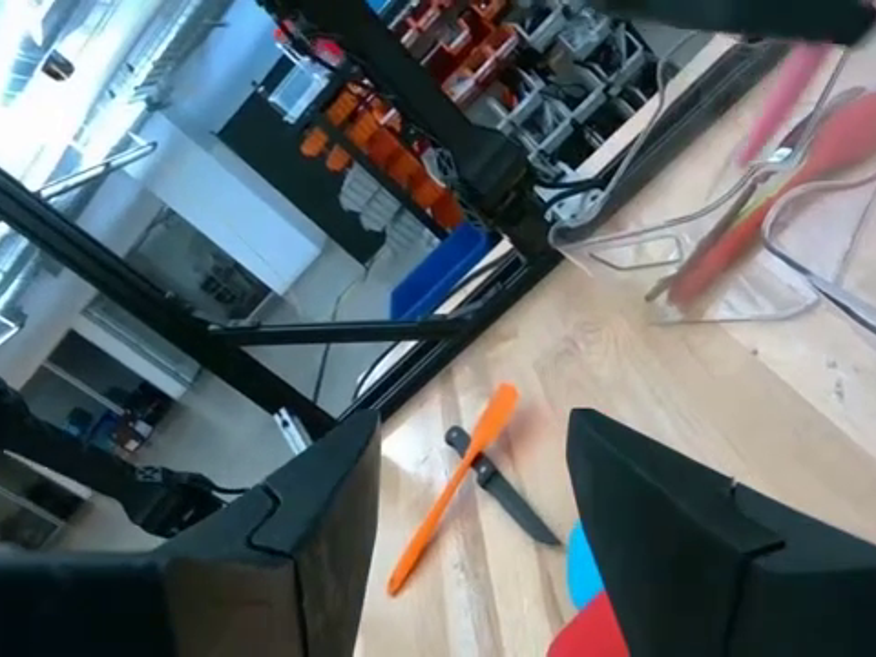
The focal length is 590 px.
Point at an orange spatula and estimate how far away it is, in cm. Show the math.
Pixel: (499, 409)
Edges: (389, 594), (513, 387)
Size in pixels = sqrt((513 - 389)^2 + (594 - 387)^2) = 241 px
True size: about 20.8 cm
Depth = focal length * true size / size in pixels = 590 * 20.8 / 241 = 50.9 cm
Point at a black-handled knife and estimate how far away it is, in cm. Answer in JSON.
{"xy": [491, 482], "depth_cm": 48.6}
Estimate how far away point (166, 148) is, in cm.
490.2
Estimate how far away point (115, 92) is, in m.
4.45
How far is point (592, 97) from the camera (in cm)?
211.1
